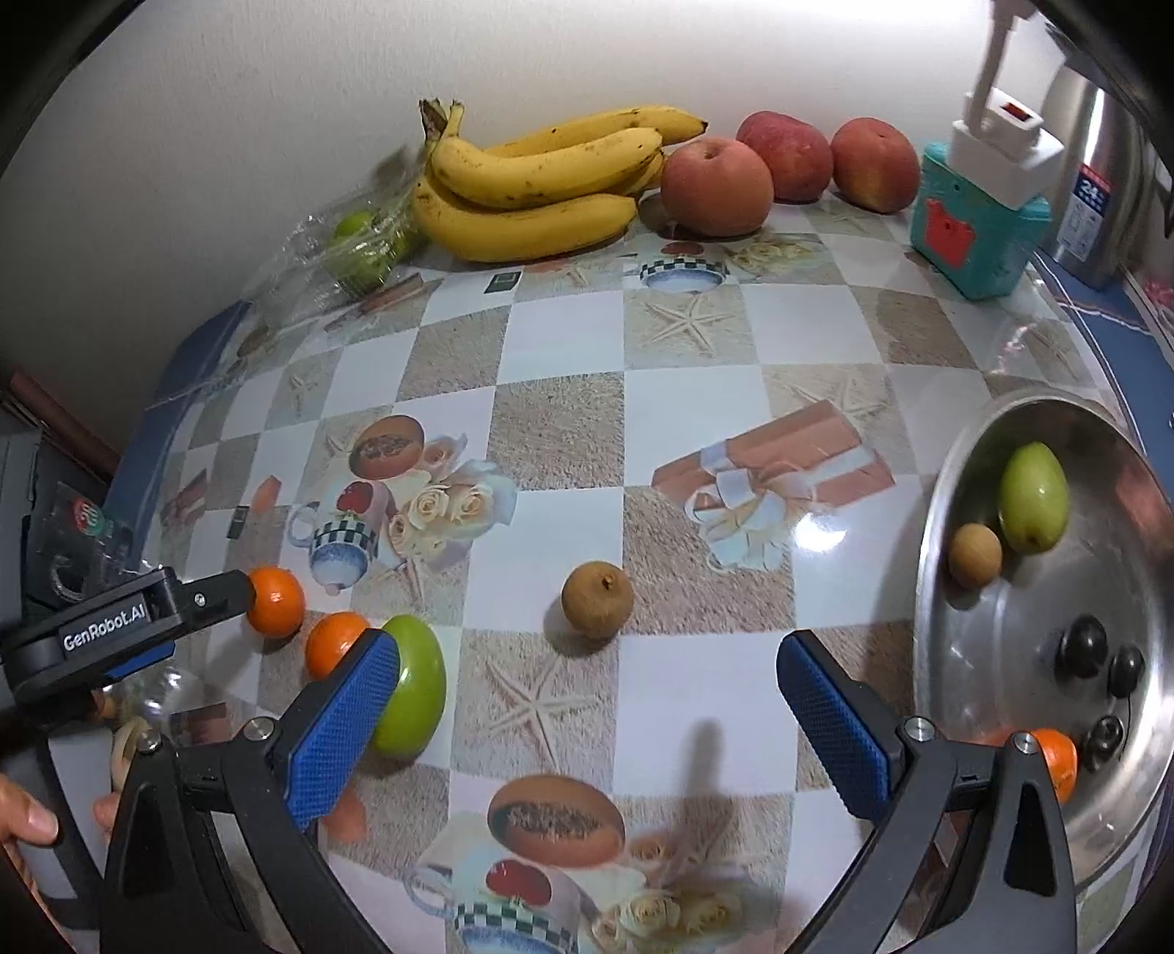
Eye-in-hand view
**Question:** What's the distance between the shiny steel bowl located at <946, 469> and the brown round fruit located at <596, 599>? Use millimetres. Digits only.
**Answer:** 136

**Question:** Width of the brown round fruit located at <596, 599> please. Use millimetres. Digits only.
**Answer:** 26

